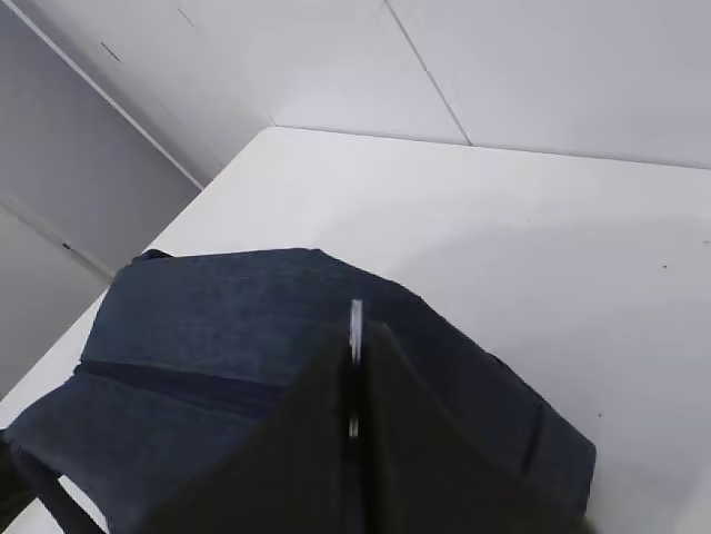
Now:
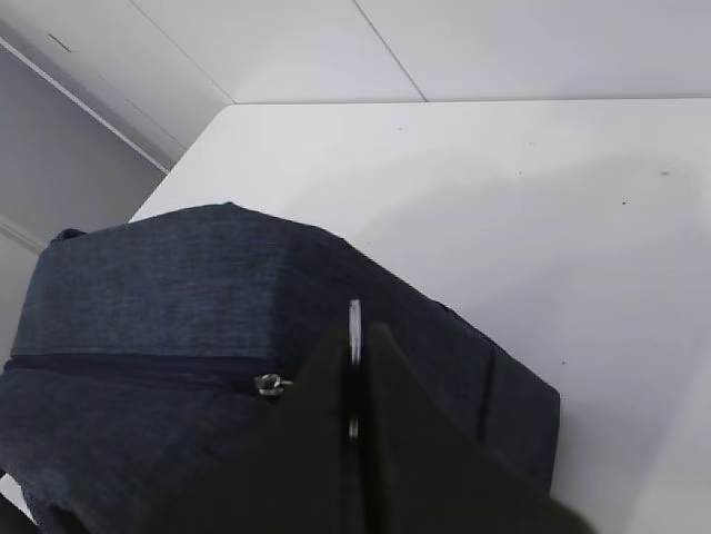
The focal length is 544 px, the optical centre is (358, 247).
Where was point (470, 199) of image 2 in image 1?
[509, 246]
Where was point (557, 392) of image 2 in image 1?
[594, 446]
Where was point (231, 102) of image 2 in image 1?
[272, 124]
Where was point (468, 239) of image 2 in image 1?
[506, 285]
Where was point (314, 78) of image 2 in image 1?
[360, 112]
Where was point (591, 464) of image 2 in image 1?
[622, 518]
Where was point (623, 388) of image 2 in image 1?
[657, 448]
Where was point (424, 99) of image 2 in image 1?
[469, 143]
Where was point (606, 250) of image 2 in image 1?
[644, 311]
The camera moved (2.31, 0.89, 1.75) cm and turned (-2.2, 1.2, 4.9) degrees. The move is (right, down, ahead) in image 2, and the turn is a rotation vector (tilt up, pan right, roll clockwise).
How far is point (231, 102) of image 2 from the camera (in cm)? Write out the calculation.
Same point in image 1: (272, 124)
Lens distortion: small
Without the rotation = (272, 124) rotated by (2.2, -1.2, -4.9) degrees = (248, 110)
Shift in x = 248 − 231 = 17 px
Pixels from centre = 248 − 358 = -110 px
Depth = (focal length × move right − pixels from centre × move ahead) / shift = (544 × 2.31 − (-110) × 1.75) / 17 = (1256.64 − (-192.5)) / 17 = 1449.14 / 17 = 85.2 cm
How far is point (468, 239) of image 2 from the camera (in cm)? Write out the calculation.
Same point in image 1: (506, 285)
Lens distortion: small
Without the rotation = (506, 285) rotated by (2.2, -1.2, -4.9) degrees = (495, 252)
Shift in x = 495 − 468 = 27 px
Pixels from centre = 495 − 358 = 137 px
Depth = (focal length × move right − pixels from centre × move ahead) / shift = (544 × 2.31 − 137 × 1.75) / 27 = (1256.64 − 239.75) / 27 = 1016.89 / 27 = 37.7 cm
